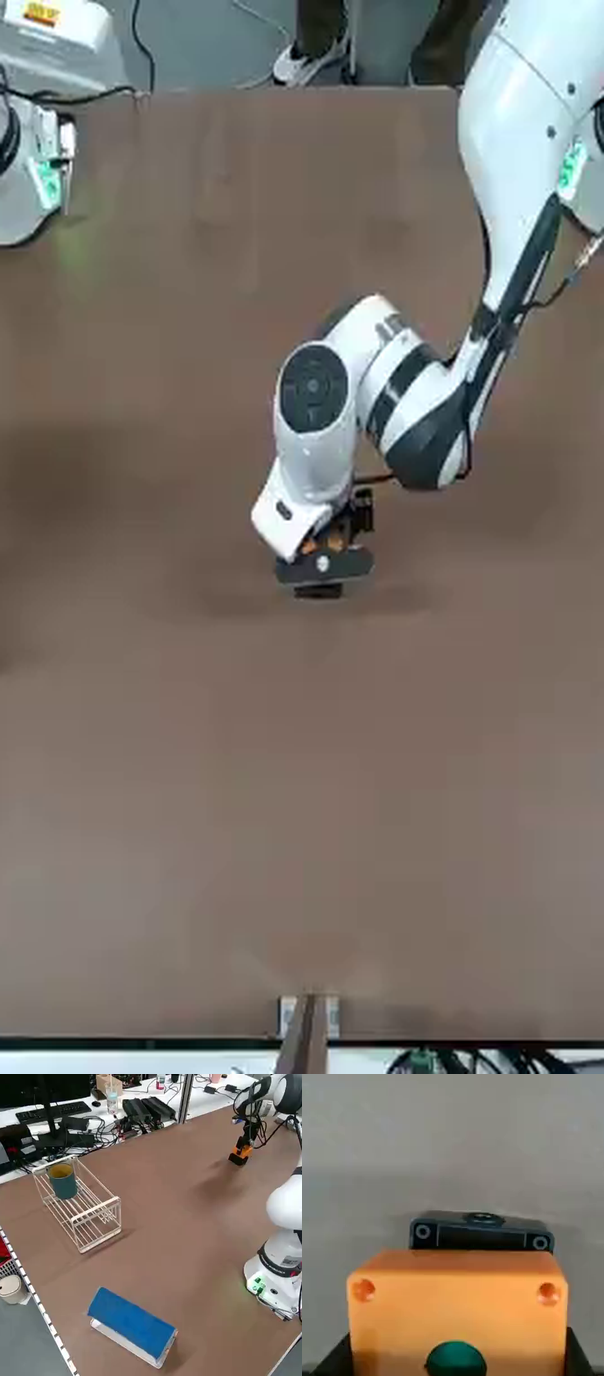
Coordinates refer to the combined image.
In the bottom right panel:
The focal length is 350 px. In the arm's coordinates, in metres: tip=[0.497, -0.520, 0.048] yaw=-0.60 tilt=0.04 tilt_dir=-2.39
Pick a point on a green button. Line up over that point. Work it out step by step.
Green button: at (454, 1366)
Going straight down, the gripper lands at: (464, 1334)
Gap right in the picture ≈ -0.001 m
Gap up in the picture ≈ 0.005 m (measured in the arm's xy plane; from this camera angle, the point appears below the landing spot)
Picture right, in the arm's axes = (cos(yaw), sin(yaw)) = (cos(-0.60), sin(-0.60)) = (0.825, -0.565)
Picture up, in the arm's axes = (-sin(yaw), cos(yaw)) = (0.565, 0.825)
Move = gap right × picture right + gap up × picture up = -0.001 × (0.825, -0.565) + 0.005 × (0.565, 0.825) = (0.002, 0.005) m
New position = tip + move = (0.497, -0.520) + (0.002, 0.005) = (0.499, -0.515) m
Distance to move = √(0.002² + 0.005²) = 0.005 m
Lined up already (within 0.02 m)? 0.005 < 0.02, so yes
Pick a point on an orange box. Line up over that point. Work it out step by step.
Orange box: at (456, 1316)
Going straight down, the gripper lands at: (464, 1334)
Gap right in the picture ≈ 0.000 m
Gap up in the picture ≈ 0.024 m
Picture right, in the arm's axes = (cos(yaw), sin(yaw)) = (cos(-0.60), sin(-0.60)) = (0.825, -0.565)
Picture up, in the arm's axes = (-sin(yaw), cos(yaw)) = (0.565, 0.825)
Move = gap right × picture right + gap up × picture up = 0.000 × (0.825, -0.565) + 0.024 × (0.565, 0.825) = (0.014, 0.020) m
New position = tip + move = (0.497, -0.520) + (0.014, 0.020) = (0.511, -0.500) m
Distance to move = √(0.014² + 0.020²) = 0.024 m
Lined up already (within 0.02 m)? 0.024 ≥ 0.02, so no
